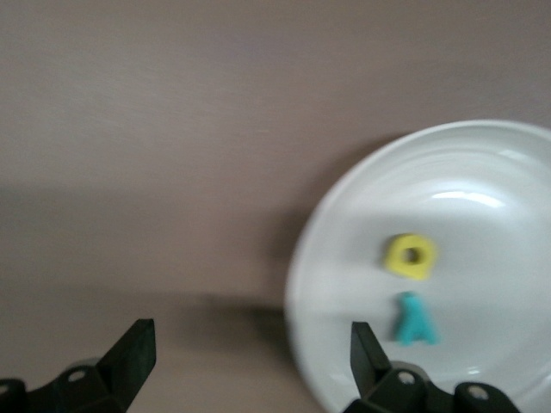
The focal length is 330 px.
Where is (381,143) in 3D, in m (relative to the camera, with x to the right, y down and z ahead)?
(0.062, -0.038, 0.197)

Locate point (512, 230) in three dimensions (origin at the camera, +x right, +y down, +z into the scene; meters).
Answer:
(0.141, 0.013, 0.199)

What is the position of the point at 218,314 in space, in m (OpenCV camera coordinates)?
(-0.038, 0.068, 0.211)

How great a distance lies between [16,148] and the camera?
0.199 metres

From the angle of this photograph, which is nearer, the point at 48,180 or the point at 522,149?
the point at 522,149

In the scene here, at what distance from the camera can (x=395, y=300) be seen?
0.672 feet

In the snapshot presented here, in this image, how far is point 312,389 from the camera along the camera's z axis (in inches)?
8.55

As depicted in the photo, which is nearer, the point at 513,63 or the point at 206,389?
the point at 513,63

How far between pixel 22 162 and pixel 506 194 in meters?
0.290

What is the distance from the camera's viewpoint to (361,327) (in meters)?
0.138

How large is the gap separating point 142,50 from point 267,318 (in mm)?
179

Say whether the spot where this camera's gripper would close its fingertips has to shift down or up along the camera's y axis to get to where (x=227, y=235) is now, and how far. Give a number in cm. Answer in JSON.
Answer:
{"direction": "up", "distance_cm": 4.3}

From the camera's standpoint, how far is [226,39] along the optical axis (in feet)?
0.627

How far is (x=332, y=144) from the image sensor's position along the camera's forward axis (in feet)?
0.648

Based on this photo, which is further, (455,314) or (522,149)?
(455,314)

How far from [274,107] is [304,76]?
2.5 centimetres

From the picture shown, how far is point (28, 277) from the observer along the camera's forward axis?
0.686 feet

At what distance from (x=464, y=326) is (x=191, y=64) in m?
0.231

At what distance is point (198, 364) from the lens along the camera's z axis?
216mm

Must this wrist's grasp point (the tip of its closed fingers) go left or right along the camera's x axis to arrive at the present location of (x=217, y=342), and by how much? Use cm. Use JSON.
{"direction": "left", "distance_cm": 2.8}

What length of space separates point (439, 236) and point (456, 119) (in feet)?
0.231

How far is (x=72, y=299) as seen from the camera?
0.211 metres

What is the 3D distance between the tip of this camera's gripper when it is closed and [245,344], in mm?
59

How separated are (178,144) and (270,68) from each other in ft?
0.230

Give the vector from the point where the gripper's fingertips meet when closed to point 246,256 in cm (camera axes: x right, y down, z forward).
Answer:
(-0.8, -2.9, 4.3)
